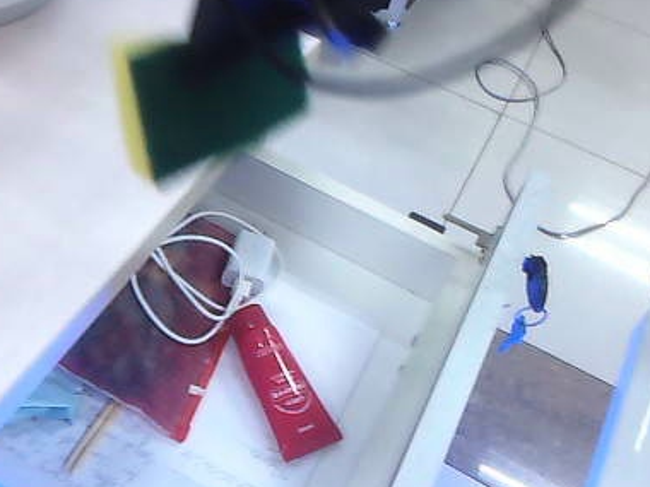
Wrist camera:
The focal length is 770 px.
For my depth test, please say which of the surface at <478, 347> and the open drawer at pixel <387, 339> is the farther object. the open drawer at pixel <387, 339>
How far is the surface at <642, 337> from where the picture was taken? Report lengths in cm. 51.9 cm
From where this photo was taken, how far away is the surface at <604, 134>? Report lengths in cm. 186.3 cm
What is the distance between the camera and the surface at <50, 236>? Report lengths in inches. 17.7 in
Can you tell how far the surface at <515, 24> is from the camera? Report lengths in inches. 82.0 in
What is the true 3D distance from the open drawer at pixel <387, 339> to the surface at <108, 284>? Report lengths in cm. 28.3 cm
